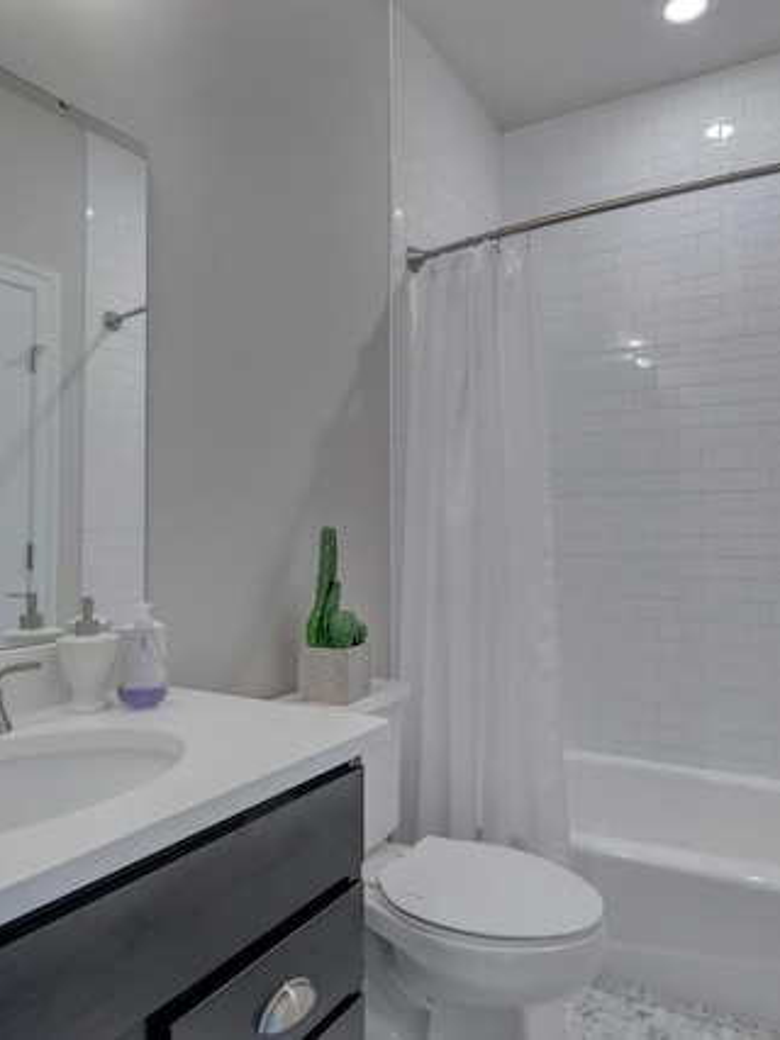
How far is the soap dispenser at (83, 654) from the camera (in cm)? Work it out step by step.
Edge pixels: (91, 596), (71, 710)
Actual size ≈ 18.7 cm
Size in pixels = √((91 − 71)² + (710 − 596)²) = 116 px
Focal length ≈ 680 px
Depth = focal length × actual size ÷ size in pixels = 680 × 18.7 ÷ 116 = 109.6 cm
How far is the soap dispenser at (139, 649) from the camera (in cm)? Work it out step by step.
Edge pixels: (142, 601), (142, 709)
Actual size ≈ 17.8 cm
Size in pixels = 709 − 601 = 108 px
Depth = focal length × actual size ÷ size in pixels = 680 × 17.8 ÷ 108 = 112.1 cm
